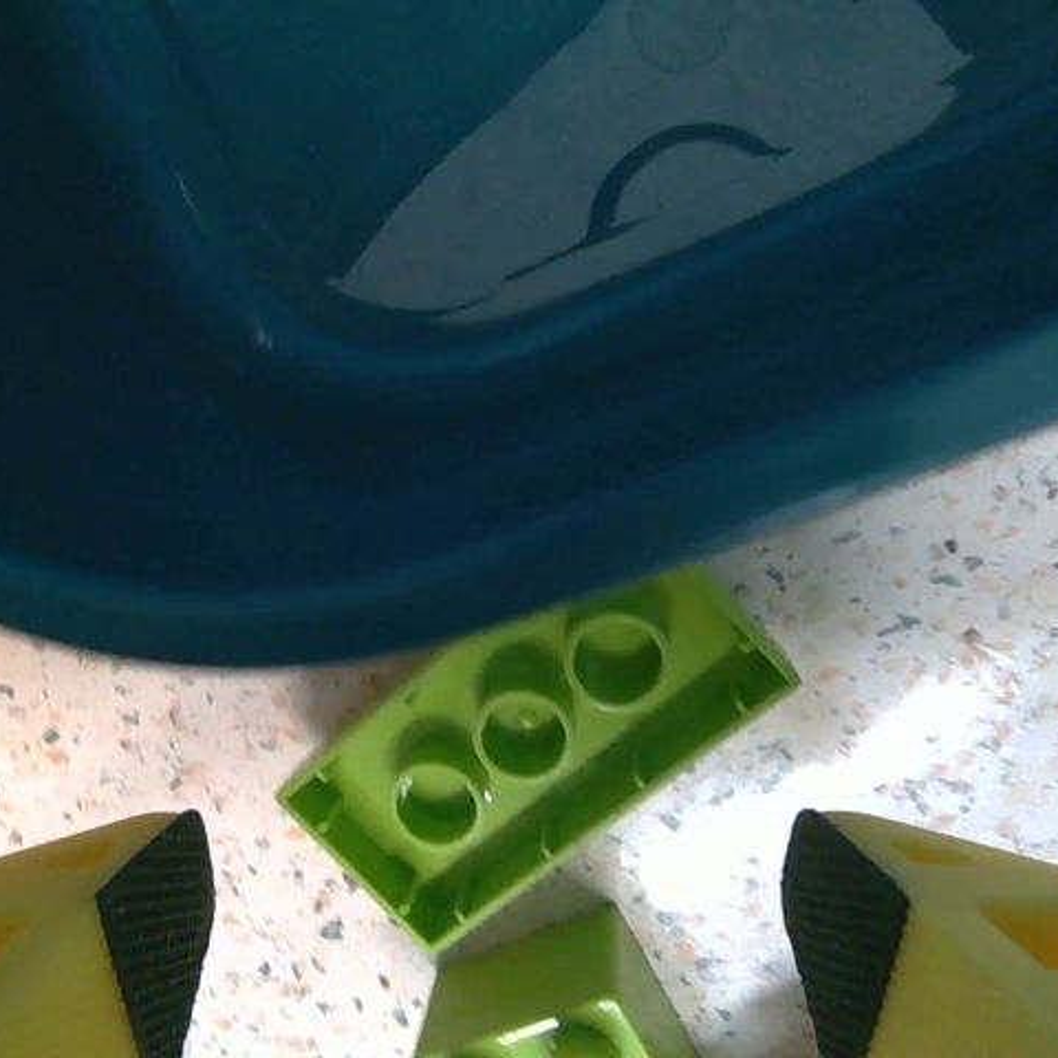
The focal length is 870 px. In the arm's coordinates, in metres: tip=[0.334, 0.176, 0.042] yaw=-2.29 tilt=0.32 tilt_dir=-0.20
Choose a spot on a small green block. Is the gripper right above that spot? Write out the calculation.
Small green block: pixel (549, 721)
Spot straight below the gripper: (523, 772)
Offset right in the picture ≈ 0.003 m
Offset up in the picture ≈ 0.007 m
Picture right, in the arm's axes = (cos(yaw), sin(yaw)) = (cos(-2.29), sin(-2.29)) = (-0.659, -0.752)
Picture up, in the arm's axes = (-sin(yaw), cos(yaw)) = (0.752, -0.659)
Move = offset right · picture right + offset up · picture up = 0.003 · (-0.659, -0.752) + 0.007 · (0.752, -0.659) = (0.003, -0.007) m
Goal = tip + move = (0.334, 0.176) + (0.003, -0.007) = (0.337, 0.169) m
Distance to move = √(0.003² + (-0.007)²) = 0.008 m
Lined up (within 0.02 m)? 0.008 < 0.02, so yes
